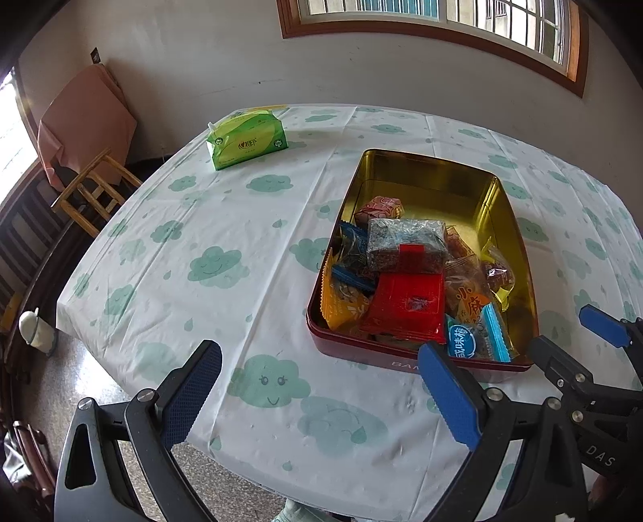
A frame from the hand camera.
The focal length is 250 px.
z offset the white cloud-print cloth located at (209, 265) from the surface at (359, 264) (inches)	2.5
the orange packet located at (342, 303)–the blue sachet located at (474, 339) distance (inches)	3.7
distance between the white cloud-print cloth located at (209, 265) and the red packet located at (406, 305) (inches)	8.2
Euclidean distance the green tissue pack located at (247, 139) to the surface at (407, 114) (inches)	14.7
